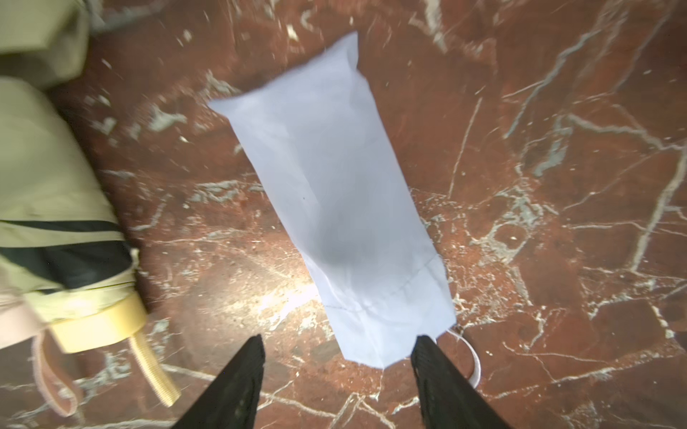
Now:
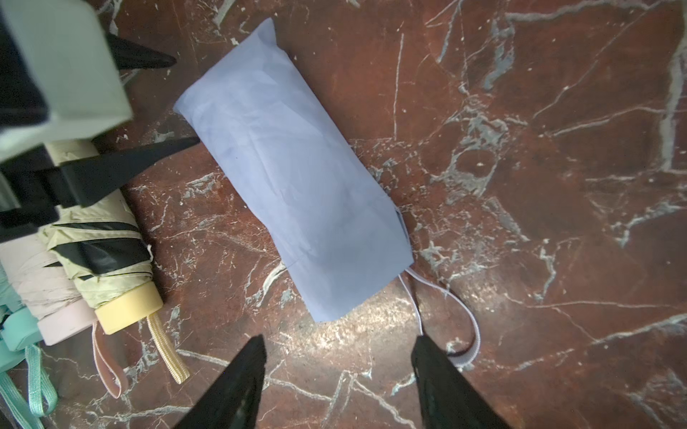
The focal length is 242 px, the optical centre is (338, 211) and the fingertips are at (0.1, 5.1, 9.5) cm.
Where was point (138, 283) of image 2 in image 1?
[121, 296]
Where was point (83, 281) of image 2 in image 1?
[43, 294]
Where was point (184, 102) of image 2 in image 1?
[241, 109]
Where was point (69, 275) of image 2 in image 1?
[21, 285]
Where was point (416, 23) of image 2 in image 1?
[495, 92]
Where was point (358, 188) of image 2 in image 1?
[418, 249]
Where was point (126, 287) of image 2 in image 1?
[105, 303]
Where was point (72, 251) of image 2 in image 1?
[30, 258]
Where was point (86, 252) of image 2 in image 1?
[52, 261]
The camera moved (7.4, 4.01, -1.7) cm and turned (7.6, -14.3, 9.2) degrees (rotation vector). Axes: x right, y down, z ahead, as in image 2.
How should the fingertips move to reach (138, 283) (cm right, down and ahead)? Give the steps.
Same point in image 1: (121, 296)
Lens distortion: small
With the camera's turn undone = (121, 296) rotated by (-7.6, 14.3, -9.2) degrees = (218, 343)
Shift in x = 218 − 138 = 80 px
Pixels from centre = 218 − 338 = -120 px
Depth = (focal length × move right − pixels from centre × move ahead) ÷ shift = (242 × 7.4 − (-120) × (-1.7)) ÷ 80 = (1790.8 − 204) ÷ 80 = 1586.8 ÷ 80 = 19.8 cm
Right of the camera ≈ -16.4 cm
Down from the camera ≈ 5.6 cm
From the fingertips = (right, down, depth) − fingertips = (-16.4, 5.6, 19.8) − (0.1, 5.1, 9.5) = (-16.5, 0.5, 10.3) cm
If I closed now, would that point be between the fingertips? no
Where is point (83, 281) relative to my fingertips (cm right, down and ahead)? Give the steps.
Same point in image 1: (43, 294)
Lens distortion: small
With the camera's turn undone = (43, 294) rotated by (-7.6, 14.3, -9.2) degrees = (164, 344)
Shift in x = 164 − 83 = 81 px
Pixels from centre = 164 − 338 = -174 px
Depth = (focal length × move right − pixels from centre × move ahead) ÷ shift = (242 × 7.4 − (-174) × (-1.7)) ÷ 81 = (1790.8 − 295.8) ÷ 81 = 1495 ÷ 81 = 18.5 cm
Right of the camera ≈ -19.6 cm
Down from the camera ≈ 5.0 cm
From the fingertips = (right, down, depth) − fingertips = (-19.6, 5.0, 18.5) − (0.1, 5.1, 9.5) = (-19.7, -0.1, 9.0) cm
If I closed now, would that point be between the fingertips? no
